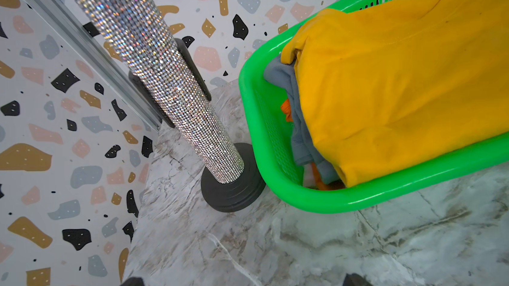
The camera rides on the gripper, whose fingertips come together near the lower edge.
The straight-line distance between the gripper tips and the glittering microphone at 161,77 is 13.3 cm.
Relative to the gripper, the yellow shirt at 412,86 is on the right.
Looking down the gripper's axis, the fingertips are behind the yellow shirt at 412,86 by 12.7 cm.
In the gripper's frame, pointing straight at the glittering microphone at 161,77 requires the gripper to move up.
